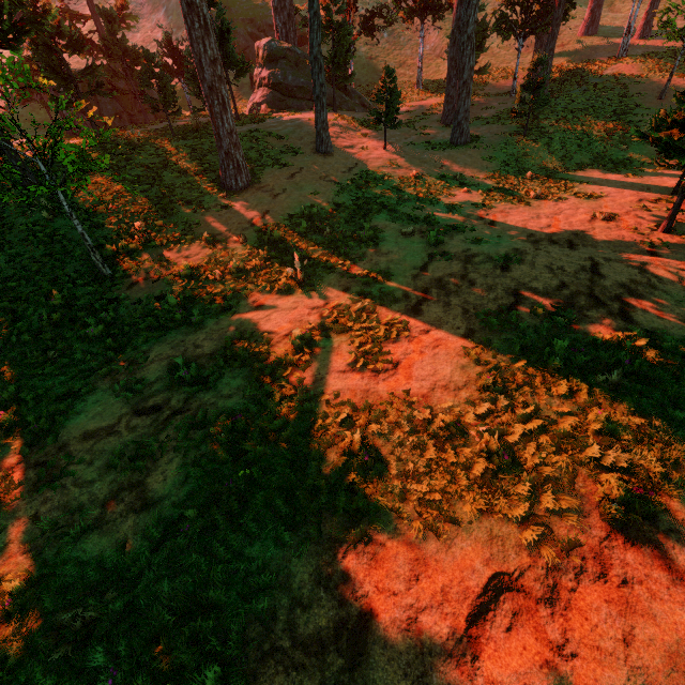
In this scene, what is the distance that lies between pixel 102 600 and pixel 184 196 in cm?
1372

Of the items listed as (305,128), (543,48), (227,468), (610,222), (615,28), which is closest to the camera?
(227,468)

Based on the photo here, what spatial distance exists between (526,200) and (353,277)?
31.1 feet

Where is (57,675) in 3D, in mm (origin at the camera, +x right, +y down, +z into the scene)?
(-3154, 3687, 3787)

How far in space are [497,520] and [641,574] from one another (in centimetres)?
150

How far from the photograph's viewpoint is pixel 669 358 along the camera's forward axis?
6.02 m

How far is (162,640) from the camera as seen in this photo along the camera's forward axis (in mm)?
3857

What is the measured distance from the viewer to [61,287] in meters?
10.1

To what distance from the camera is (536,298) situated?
7.96m

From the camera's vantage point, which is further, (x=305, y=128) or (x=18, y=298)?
(x=305, y=128)

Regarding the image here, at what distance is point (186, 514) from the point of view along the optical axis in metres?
4.73

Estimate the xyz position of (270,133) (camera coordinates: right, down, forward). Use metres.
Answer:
(-3.80, -11.00, 18.00)

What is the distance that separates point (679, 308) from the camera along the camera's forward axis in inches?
289

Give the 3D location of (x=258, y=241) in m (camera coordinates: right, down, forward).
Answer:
(-2.94, -3.53, 11.97)

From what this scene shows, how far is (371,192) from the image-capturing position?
1502 centimetres

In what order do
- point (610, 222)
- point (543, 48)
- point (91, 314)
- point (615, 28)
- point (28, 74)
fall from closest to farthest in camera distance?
point (28, 74) < point (91, 314) < point (610, 222) < point (543, 48) < point (615, 28)

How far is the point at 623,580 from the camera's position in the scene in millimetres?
3791

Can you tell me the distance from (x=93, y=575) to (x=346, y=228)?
36.9 feet

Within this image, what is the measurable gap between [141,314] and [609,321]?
11358 millimetres

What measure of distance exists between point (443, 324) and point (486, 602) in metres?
5.09

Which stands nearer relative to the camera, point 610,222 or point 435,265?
point 435,265

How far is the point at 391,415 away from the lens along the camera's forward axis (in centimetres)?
582

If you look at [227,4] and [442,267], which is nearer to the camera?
[442,267]
